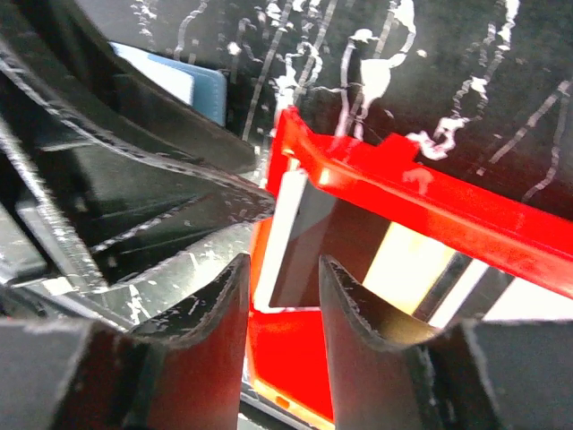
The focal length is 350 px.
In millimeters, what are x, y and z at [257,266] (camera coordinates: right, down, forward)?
(-17, 25, 182)

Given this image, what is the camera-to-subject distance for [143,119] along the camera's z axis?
0.155 meters

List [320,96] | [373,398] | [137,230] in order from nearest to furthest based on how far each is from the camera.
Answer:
[373,398]
[137,230]
[320,96]

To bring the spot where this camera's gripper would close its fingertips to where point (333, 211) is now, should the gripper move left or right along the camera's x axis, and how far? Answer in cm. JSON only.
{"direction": "right", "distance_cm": 2.2}

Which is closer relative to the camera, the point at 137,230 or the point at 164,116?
the point at 137,230

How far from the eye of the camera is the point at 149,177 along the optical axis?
0.128m

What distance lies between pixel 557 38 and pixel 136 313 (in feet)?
1.167

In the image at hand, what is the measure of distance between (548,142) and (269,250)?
131 millimetres

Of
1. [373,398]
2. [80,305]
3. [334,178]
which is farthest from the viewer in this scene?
[80,305]

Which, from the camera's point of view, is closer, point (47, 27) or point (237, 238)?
point (47, 27)

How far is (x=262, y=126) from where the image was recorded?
0.665 ft

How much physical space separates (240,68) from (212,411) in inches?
6.83

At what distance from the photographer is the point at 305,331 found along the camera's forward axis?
197 millimetres

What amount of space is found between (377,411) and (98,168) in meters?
0.111

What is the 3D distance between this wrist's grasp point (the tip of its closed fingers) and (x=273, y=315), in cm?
5.8

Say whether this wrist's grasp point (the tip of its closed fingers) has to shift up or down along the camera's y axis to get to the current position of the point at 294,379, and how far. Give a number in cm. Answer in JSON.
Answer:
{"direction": "down", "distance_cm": 5.9}

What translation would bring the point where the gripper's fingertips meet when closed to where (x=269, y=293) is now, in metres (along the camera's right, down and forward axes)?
(-0.009, 0.020, 0.037)

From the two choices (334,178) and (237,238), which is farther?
(237,238)

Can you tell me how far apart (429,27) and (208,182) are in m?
0.116

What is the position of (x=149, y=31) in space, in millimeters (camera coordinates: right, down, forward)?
(-86, -114, 211)

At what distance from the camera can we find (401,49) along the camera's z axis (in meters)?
0.158

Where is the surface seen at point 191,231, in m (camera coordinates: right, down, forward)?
(-0.043, 0.006, 0.152)

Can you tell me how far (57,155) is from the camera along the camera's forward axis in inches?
4.28

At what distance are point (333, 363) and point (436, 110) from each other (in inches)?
4.78

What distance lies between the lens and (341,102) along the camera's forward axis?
178mm

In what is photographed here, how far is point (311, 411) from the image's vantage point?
157 mm

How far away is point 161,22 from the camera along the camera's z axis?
20.5 cm
